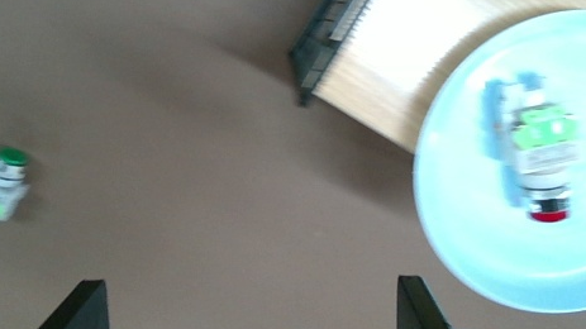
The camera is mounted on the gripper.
In a swap of the platform and the red button at (x=538, y=155), is the platform's trip across the image toward the right or left? right
If a line-scan sensor read this frame column by column starting from the left edge, which would it capture first, the platform or the red button at (x=538, y=155)? the platform
